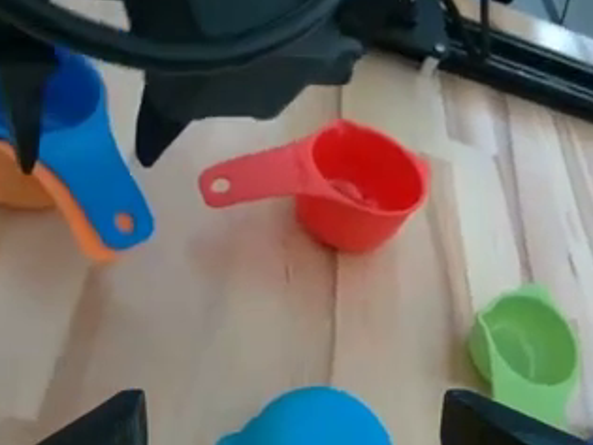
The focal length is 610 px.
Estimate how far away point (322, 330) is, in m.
0.35
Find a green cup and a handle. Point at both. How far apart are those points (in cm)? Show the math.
Green cup: pixel (520, 340), depth: about 36.1 cm
Handle: pixel (273, 172), depth: about 34.3 cm
Offset in the image plane: about 17.5 cm
Depth offset = 36.1 - 34.3 = 1.8 cm
Straight-line distance = sqrt(offset in the image plane^2 + depth offset^2) = sqrt(17.5^2 + 1.8^2) = 17.6 cm
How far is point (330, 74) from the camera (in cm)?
18.7
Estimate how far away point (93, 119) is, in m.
0.29
